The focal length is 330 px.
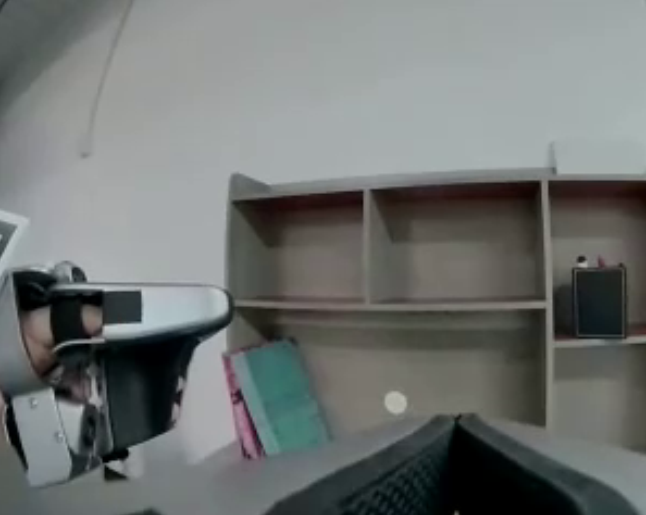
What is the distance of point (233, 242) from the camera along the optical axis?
731mm

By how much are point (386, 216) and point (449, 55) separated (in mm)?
416

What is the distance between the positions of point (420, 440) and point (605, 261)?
2.096ft

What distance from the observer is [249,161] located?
885 mm

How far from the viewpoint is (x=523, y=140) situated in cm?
56.4

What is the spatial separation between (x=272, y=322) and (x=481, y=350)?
487 mm

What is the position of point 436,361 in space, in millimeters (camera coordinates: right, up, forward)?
(221, -218, 630)

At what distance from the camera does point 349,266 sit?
733 millimetres

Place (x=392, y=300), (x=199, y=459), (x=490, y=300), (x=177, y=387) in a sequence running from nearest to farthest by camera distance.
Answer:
(x=177, y=387) → (x=490, y=300) → (x=392, y=300) → (x=199, y=459)

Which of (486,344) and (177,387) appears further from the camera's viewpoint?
(486,344)

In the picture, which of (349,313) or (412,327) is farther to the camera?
(349,313)

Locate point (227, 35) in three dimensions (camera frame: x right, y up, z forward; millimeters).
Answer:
(-352, 691, 1000)

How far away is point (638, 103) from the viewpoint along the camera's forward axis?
0.439 metres

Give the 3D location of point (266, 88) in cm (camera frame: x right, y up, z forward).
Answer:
(-17.6, 45.4, 88.8)

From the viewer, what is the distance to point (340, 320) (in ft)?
2.412

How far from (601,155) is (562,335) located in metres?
0.383

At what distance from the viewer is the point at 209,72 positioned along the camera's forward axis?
1008 millimetres

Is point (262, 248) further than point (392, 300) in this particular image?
Yes

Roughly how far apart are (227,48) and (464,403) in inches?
46.74

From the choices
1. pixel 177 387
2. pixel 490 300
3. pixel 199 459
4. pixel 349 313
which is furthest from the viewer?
pixel 199 459

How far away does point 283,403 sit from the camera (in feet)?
2.214

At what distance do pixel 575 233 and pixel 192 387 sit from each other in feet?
3.446

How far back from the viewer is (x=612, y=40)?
0.468m
